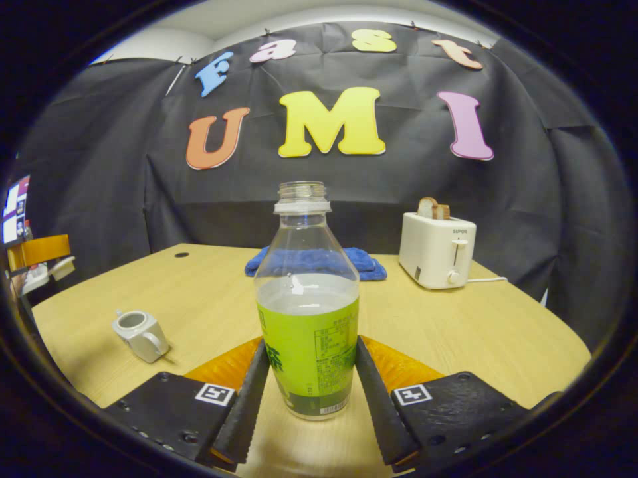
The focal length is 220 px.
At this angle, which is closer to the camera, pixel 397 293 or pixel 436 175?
pixel 397 293

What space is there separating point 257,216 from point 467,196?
729 mm

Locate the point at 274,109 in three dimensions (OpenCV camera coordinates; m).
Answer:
(-0.169, -0.577, 0.675)

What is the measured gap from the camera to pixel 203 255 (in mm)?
691

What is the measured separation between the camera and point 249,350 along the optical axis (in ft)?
0.36

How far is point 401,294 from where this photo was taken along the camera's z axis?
41.3cm

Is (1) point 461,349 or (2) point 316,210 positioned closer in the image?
(2) point 316,210

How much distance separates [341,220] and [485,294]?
492 millimetres

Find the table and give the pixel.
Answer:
(486, 332)

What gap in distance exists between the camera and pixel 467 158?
0.52m

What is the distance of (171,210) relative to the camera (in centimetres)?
89.2

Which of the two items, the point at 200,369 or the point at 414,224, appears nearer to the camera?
the point at 200,369

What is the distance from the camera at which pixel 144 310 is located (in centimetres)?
28.8

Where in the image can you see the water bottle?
(307,312)

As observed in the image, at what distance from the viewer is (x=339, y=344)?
0.334 ft

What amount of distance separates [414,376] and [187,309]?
1.299 feet

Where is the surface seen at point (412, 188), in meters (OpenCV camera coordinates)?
(0.289, -0.177, 0.601)

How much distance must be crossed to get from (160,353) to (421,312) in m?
0.42

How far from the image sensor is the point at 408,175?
0.60m
